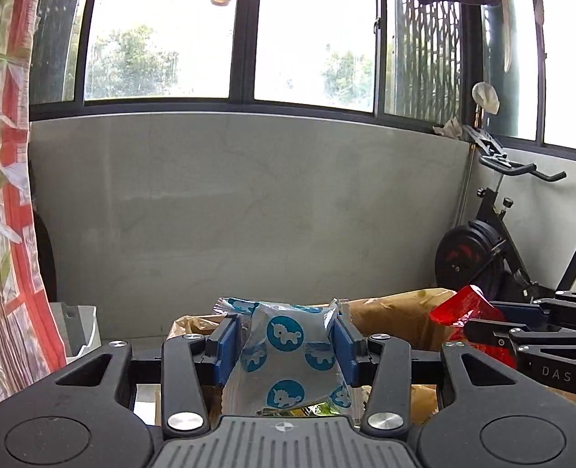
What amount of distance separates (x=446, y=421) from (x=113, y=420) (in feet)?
0.22

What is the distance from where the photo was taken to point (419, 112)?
1841 mm

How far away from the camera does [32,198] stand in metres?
1.06

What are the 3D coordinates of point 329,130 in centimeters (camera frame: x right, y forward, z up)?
(18.7, 148.1, 46.6)

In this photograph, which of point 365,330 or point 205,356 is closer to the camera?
point 205,356

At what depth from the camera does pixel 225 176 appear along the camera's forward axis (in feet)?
4.47

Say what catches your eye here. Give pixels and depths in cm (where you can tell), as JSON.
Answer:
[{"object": "exercise bike", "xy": [485, 238], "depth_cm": 147.4}, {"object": "grey low wall", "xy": [245, 206], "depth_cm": 142.7}, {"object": "silvery snack packet", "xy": [291, 362], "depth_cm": 13.7}, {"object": "open brown paper bag", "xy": [391, 316], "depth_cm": 34.6}, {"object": "red packet", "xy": [459, 306]}, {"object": "red-and-white curtain", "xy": [23, 206], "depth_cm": 52.5}]

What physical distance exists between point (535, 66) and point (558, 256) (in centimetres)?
110.4

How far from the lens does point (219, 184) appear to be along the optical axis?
1362 mm

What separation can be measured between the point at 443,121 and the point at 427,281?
3.310ft

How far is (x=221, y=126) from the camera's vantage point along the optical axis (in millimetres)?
1307

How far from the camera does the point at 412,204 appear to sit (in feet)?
5.77

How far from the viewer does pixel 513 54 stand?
1564mm

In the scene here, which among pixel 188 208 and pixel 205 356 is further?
pixel 188 208

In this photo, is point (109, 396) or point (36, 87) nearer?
point (109, 396)

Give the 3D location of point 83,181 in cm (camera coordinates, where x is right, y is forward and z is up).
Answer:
(-79.8, 115.4, 20.9)

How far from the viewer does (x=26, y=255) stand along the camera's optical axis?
53.7cm

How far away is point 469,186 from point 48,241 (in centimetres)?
215.9
